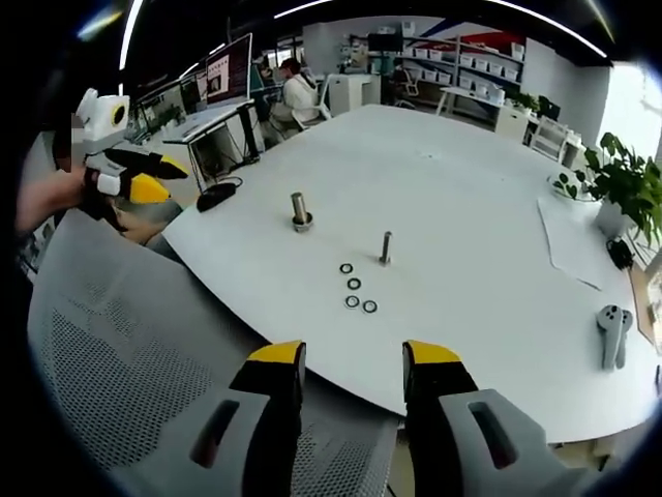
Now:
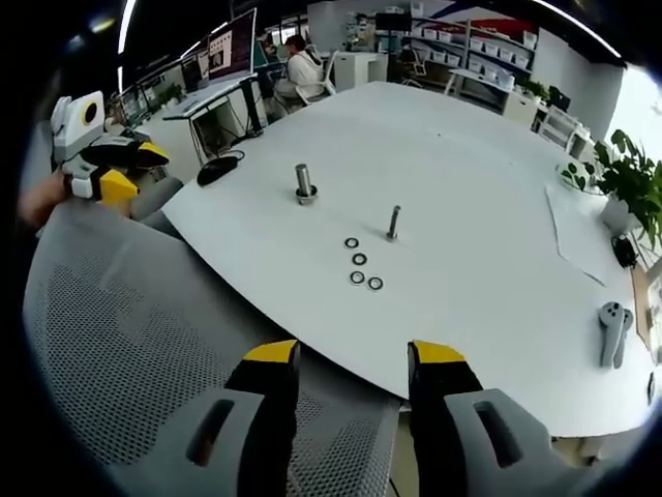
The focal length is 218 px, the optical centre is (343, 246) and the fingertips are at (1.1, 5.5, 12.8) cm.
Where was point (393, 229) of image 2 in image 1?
[386, 254]
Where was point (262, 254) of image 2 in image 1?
[259, 279]
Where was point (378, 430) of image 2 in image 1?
[376, 445]
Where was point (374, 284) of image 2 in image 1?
[369, 307]
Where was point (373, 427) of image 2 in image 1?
[371, 442]
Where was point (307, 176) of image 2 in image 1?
[303, 204]
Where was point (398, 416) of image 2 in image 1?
[396, 433]
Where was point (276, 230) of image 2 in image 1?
[273, 256]
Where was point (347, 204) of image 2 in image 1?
[341, 230]
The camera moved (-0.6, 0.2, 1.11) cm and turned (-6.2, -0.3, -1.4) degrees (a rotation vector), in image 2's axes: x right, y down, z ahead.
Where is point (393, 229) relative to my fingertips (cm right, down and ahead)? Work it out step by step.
Match in image 1: (386, 254)
Lens distortion: small
Without the rotation = (386, 254) rotated by (6.2, 0.3, 1.4) degrees = (387, 231)
Disparity in x = 387 - 393 = -6 px, too small to triangulate
Depth ≈ 28.9 cm
Right of the camera ≈ 6.8 cm
Down from the camera ≈ -2.4 cm
From the fingertips = (right, down, depth) - fingertips = (6.8, -2.4, 28.9) - (1.1, 5.5, 12.8) = (5.7, -7.9, 16.1) cm
If I closed now, would that point be between the fingertips? no
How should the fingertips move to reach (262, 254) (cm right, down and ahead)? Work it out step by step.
Match in image 1: (259, 279)
Lens distortion: small
Without the rotation = (259, 279) rotated by (6.2, 0.3, 1.4) degrees = (261, 253)
Disparity in x = 261 - 262 = -1 px, too small to triangulate
Depth ≈ 30.5 cm
Right of the camera ≈ -12.0 cm
Down from the camera ≈ 1.1 cm
From the fingertips = (right, down, depth) - fingertips = (-12.0, 1.1, 30.5) - (1.1, 5.5, 12.8) = (-13.1, -4.4, 17.7) cm
If I closed now, would that point be between the fingertips? no
